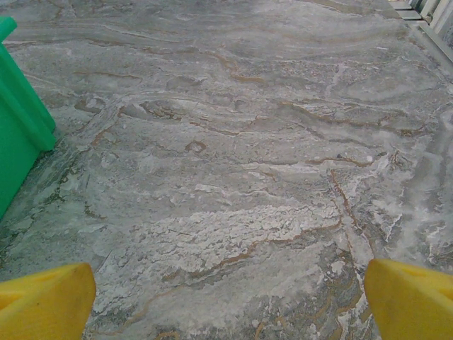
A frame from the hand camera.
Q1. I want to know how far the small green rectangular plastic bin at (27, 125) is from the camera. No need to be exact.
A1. 17 cm.

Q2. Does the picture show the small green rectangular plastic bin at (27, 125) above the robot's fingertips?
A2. Yes.

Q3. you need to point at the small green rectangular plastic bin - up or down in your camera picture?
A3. Up.

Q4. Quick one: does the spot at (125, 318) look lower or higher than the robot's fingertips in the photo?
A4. Lower.

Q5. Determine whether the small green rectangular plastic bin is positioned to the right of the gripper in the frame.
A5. No.

